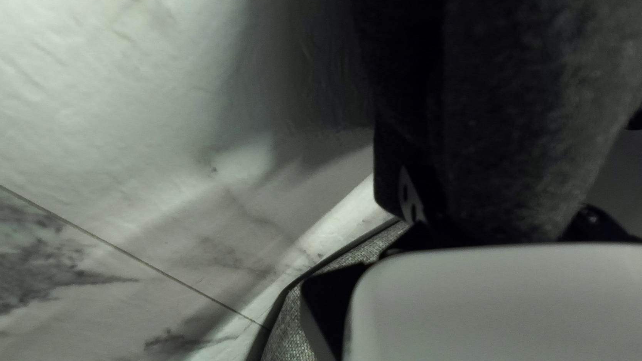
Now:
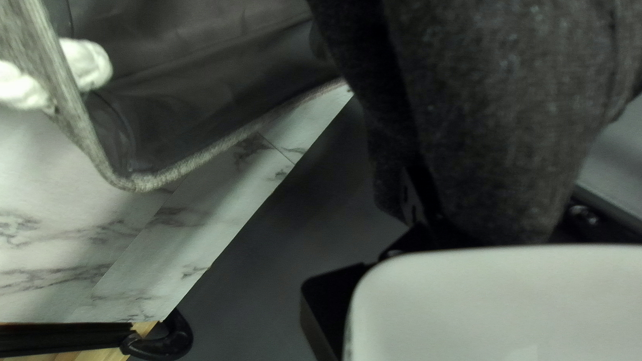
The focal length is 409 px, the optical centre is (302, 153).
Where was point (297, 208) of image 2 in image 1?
out of view
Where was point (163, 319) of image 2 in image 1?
out of view
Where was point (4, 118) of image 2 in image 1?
out of view
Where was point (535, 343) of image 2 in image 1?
on the gripper
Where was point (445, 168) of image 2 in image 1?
on the gripper
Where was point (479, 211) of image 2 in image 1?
on the gripper
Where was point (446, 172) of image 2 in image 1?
on the gripper
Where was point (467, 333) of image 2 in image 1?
on the gripper
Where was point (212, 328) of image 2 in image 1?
out of view
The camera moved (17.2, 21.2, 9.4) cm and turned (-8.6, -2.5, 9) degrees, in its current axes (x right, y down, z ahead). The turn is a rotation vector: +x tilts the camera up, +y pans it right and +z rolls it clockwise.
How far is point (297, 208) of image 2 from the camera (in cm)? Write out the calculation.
In image 1: out of view, so can't triangulate
Depth ≈ 56.3 cm
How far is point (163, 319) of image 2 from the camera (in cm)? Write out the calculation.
In image 1: out of view, so can't triangulate
Depth ≈ 54.5 cm
